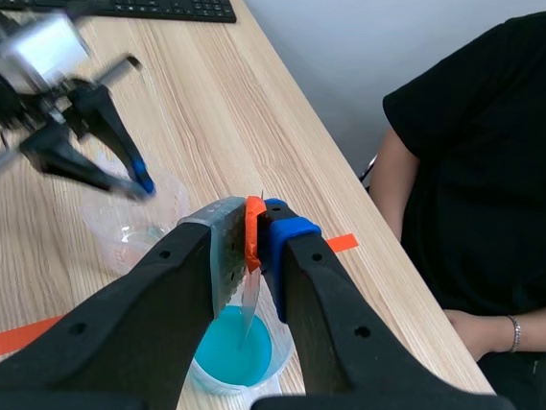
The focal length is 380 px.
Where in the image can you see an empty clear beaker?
[128, 230]

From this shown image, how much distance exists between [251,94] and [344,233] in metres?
0.281

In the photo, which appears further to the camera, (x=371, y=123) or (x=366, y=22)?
(x=371, y=123)

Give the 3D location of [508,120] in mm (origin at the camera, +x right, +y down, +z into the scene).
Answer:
(345, -124, 533)

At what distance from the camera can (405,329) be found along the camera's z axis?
0.442 m

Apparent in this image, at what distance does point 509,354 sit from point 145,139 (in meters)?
0.759

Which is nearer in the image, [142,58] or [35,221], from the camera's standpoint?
[35,221]

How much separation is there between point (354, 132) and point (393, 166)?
33.0 centimetres

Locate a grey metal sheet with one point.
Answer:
(251, 298)

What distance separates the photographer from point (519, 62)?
1.680 ft

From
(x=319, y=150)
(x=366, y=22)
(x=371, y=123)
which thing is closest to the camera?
(x=319, y=150)

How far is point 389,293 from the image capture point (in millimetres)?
467

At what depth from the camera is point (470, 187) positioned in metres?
0.586

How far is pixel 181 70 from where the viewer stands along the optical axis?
609mm

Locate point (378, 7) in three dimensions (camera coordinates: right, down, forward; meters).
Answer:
(0.217, -0.406, 0.756)

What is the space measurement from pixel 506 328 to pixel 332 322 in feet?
2.234

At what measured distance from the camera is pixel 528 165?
52.6 centimetres

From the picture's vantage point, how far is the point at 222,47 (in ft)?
2.207

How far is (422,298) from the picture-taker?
0.475m
